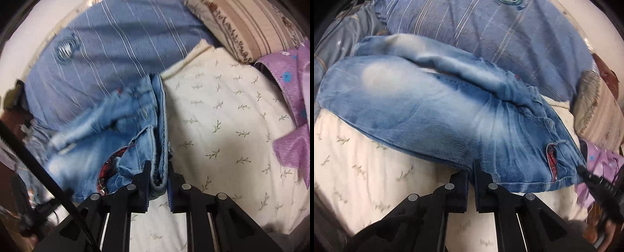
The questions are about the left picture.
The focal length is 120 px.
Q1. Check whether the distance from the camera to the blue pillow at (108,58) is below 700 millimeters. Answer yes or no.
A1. Yes

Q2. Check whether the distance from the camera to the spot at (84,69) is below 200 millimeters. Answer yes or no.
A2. No

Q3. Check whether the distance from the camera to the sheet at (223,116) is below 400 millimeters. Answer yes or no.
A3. Yes

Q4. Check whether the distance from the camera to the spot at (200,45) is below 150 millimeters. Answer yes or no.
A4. No

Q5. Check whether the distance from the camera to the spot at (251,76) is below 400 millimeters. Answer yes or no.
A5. Yes

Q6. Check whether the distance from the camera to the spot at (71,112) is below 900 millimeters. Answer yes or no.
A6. Yes

